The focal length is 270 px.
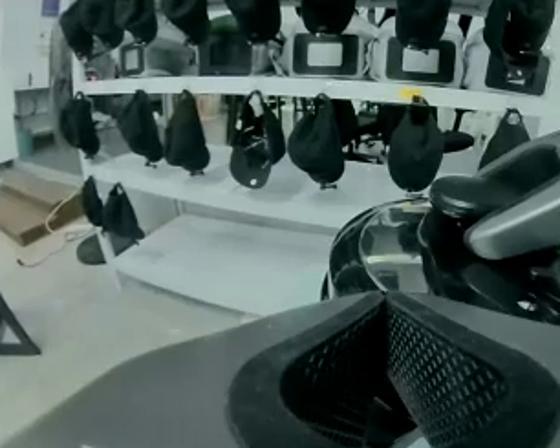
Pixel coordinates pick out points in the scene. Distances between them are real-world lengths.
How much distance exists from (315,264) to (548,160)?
124.2 centimetres

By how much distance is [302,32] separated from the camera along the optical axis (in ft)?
2.634

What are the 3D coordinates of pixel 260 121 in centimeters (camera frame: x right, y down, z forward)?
(-6.6, -29.1, 79.1)

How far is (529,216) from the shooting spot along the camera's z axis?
11.8 centimetres

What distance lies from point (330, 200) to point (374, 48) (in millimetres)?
524

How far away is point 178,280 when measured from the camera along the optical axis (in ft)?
4.426

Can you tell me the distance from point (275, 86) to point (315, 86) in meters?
0.118

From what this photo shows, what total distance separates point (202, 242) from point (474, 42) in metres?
1.580

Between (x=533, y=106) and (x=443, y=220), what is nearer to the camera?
(x=443, y=220)

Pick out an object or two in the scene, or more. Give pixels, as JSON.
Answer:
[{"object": "pressure cooker", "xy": [370, 247]}]

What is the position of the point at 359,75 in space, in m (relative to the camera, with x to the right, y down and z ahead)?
(0.237, -0.479, 0.789)

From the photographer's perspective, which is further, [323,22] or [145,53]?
[145,53]

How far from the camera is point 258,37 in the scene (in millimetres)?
684

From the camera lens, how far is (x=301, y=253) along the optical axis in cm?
144.5

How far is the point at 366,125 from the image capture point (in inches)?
75.13

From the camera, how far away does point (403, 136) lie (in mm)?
602

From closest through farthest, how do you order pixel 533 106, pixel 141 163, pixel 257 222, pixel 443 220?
pixel 443 220, pixel 533 106, pixel 141 163, pixel 257 222

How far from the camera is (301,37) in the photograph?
31.98 inches
